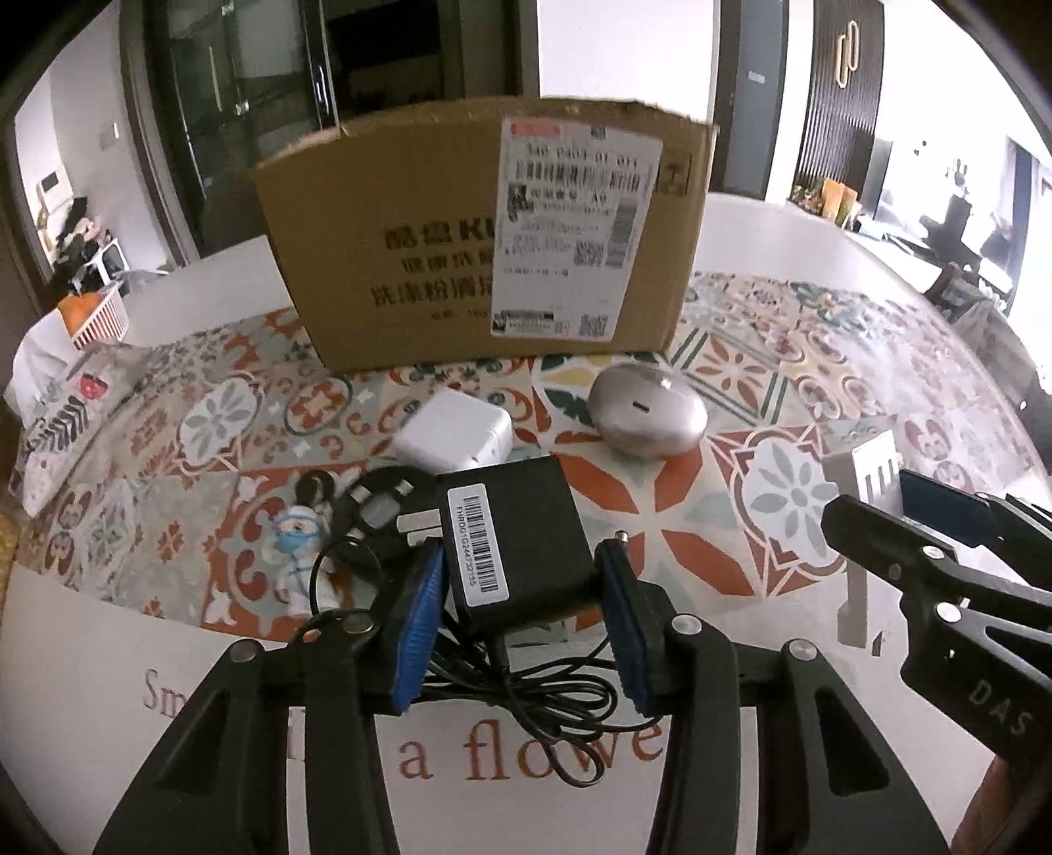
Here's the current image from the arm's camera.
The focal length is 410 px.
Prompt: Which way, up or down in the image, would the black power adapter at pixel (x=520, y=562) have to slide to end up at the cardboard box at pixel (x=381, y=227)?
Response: Up.

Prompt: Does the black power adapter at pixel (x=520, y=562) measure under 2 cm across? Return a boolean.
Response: False

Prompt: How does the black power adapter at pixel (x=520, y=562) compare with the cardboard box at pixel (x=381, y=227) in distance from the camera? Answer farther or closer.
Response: Closer.

